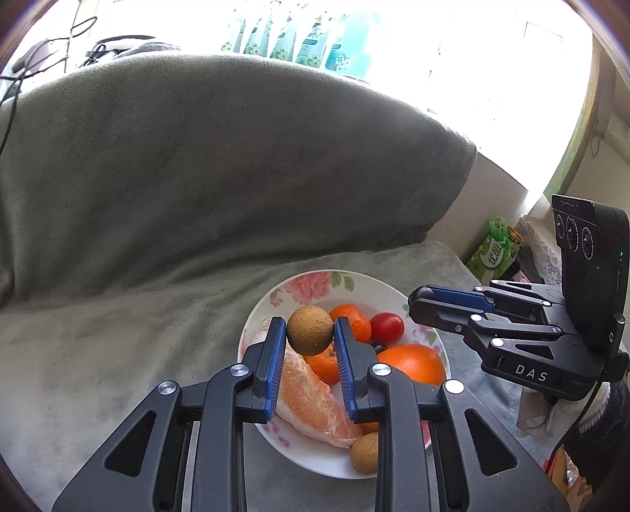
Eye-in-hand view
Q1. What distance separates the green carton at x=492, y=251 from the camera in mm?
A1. 569 mm

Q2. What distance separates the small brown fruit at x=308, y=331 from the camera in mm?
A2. 115 mm

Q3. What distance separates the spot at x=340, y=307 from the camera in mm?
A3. 193 mm

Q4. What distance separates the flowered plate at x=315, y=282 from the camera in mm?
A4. 218 mm

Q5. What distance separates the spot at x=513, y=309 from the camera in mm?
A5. 136 mm

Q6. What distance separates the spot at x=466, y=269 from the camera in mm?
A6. 354 mm

